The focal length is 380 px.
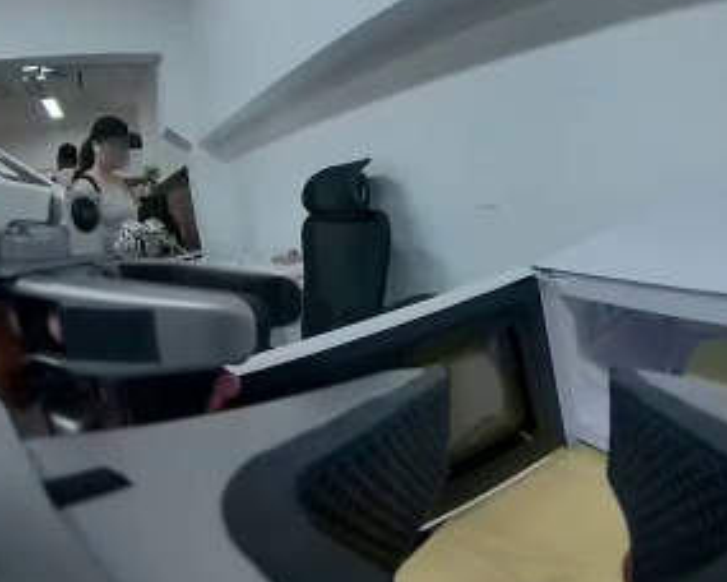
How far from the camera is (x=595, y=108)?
22.77 inches

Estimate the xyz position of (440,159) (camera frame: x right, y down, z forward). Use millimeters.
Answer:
(190, -346, 985)

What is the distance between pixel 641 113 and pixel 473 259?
22.88 inches

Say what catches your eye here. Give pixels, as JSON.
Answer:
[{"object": "person", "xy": [105, 154]}]

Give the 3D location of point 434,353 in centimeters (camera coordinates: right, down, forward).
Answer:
(6.7, 6.3, 38.8)

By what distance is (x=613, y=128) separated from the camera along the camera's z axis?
1.851 ft

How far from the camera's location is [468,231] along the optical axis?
3.235 feet

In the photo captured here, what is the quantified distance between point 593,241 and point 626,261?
9.8 cm

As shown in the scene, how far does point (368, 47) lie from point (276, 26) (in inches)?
18.24

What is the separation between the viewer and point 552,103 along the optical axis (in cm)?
65.3

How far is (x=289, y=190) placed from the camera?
1875mm

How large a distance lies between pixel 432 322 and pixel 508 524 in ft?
0.82

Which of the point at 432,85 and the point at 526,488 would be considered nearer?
the point at 526,488

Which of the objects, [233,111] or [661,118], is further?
[233,111]

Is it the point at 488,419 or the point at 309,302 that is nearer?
the point at 488,419

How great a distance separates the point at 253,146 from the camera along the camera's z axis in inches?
84.14

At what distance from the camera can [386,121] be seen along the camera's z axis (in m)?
1.12

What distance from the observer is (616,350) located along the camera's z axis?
0.48 metres
